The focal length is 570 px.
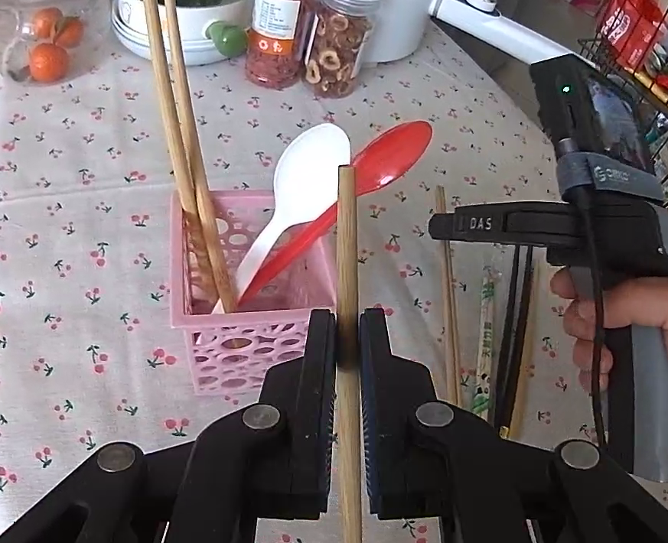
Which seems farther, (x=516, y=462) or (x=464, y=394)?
(x=464, y=394)

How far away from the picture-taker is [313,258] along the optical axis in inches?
9.49

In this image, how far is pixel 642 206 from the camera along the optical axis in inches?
6.67

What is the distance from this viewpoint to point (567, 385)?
32.6 centimetres

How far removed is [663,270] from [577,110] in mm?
91

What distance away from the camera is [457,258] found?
38.0 centimetres

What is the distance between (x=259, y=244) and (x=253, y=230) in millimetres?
19

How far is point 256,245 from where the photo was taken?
242mm

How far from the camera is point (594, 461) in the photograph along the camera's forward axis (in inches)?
2.38

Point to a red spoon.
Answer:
(364, 186)

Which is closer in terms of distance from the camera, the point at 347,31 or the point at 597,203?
the point at 597,203

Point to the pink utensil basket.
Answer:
(242, 347)

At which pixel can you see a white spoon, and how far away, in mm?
[299, 186], 228 mm

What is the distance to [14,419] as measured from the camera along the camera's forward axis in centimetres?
22.8

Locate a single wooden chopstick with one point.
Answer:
(349, 378)

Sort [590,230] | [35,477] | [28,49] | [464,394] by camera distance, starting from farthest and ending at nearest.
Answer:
[28,49] → [464,394] → [35,477] → [590,230]

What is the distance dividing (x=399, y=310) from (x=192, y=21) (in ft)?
1.062

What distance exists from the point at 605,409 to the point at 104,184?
1.220 feet

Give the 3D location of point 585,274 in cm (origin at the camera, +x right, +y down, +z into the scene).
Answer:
(12.0, 0.5, 20.3)

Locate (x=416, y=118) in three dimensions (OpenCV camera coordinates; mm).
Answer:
(89, -162, 479)

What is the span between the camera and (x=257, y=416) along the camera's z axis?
0.074 meters
